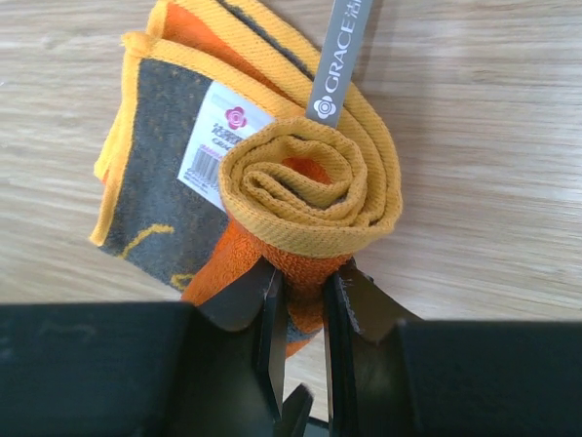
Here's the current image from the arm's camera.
Whether the grey lettered tag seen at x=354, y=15 is to the gripper's right.
yes

How much approach distance remains between the fingertips and the grey lettered tag, in mm? Roughly is fine.
45 millimeters

